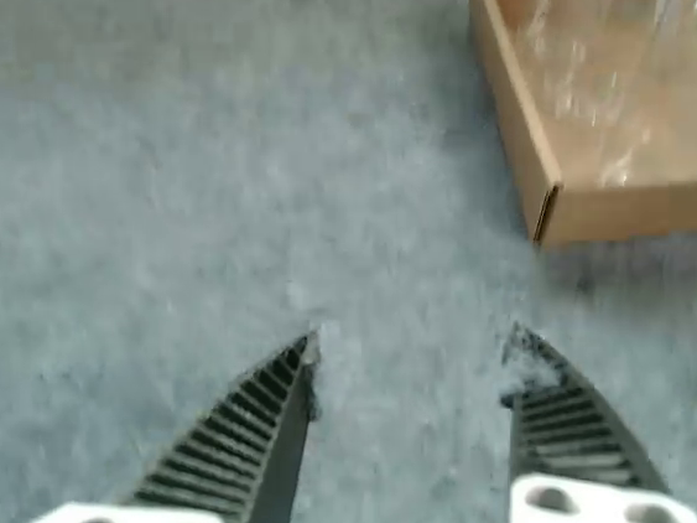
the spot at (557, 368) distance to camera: 10.5 centimeters
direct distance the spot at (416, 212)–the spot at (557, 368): 14.9 centimeters
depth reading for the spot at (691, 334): 20.6 centimeters
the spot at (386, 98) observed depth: 28.9 centimeters
